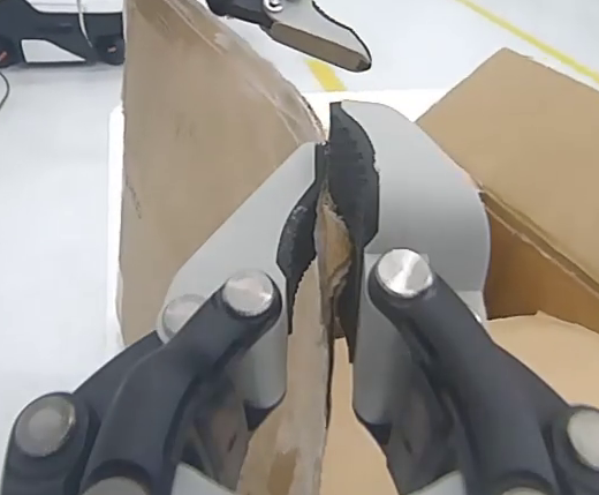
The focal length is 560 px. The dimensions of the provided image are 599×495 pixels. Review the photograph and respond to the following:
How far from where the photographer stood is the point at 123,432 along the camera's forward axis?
0.07 metres

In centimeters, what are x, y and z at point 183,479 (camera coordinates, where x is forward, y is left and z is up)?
(7.1, 1.4, -2.7)

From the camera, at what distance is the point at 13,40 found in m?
2.03

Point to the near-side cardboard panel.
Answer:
(194, 158)

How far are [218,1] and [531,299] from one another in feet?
0.88

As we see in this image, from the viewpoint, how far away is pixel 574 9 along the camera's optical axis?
3485 mm

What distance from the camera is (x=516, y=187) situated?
37.9cm

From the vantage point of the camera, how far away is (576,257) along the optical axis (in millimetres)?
334

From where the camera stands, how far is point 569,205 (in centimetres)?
34.9

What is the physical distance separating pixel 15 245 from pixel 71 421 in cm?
148.9

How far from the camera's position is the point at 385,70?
243.2cm

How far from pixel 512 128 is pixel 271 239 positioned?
0.35 m

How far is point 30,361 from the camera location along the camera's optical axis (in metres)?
1.17

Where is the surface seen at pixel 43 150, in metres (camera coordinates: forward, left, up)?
(1.705, 0.800, 0.289)
